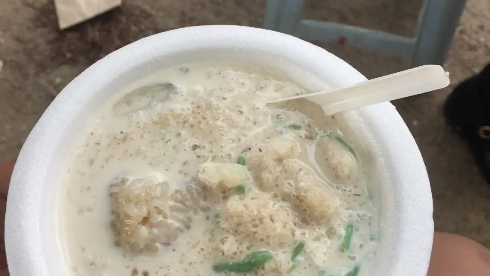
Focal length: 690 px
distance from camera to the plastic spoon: 23 centimetres
